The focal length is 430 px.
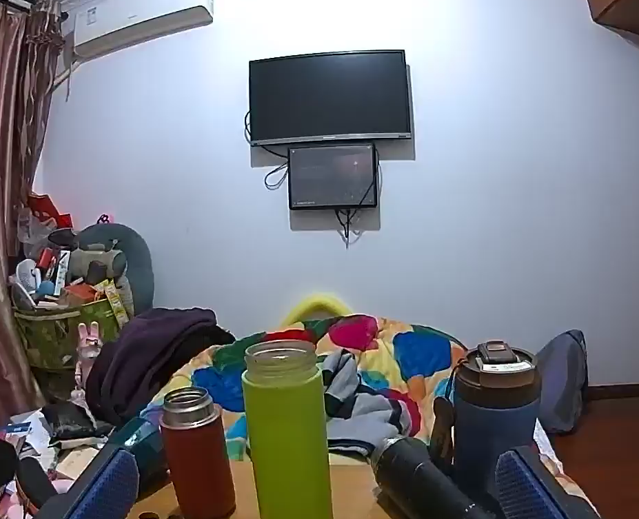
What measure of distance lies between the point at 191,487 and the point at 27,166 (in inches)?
96.47

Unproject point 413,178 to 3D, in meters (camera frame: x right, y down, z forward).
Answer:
(0.438, -0.393, 1.963)

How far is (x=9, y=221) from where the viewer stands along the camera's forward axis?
6.268 ft

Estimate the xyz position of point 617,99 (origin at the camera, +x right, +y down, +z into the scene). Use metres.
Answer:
(1.571, -0.940, 1.764)

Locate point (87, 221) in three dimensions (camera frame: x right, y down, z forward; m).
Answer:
(-1.324, -0.264, 2.194)

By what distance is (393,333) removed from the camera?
113.2cm

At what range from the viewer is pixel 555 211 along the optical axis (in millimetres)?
1874

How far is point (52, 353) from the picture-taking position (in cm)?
175.9

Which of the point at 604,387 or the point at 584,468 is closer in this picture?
the point at 584,468

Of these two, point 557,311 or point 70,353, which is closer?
point 70,353

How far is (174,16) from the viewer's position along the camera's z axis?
1936 mm

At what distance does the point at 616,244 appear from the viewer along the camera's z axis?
6.017 ft

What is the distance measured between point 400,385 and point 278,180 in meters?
1.319

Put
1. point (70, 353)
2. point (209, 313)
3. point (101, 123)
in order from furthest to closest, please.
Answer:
point (101, 123), point (70, 353), point (209, 313)

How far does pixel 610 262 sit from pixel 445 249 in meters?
0.917

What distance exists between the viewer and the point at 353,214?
2017mm

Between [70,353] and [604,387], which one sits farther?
[604,387]

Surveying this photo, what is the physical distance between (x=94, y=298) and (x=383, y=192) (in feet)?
4.738

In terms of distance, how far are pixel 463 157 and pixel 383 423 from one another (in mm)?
1556

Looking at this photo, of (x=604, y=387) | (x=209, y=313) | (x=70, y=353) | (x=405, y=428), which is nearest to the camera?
(x=405, y=428)

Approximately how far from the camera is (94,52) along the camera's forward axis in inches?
82.93

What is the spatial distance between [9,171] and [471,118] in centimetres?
242.2

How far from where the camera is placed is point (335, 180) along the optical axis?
6.380 ft
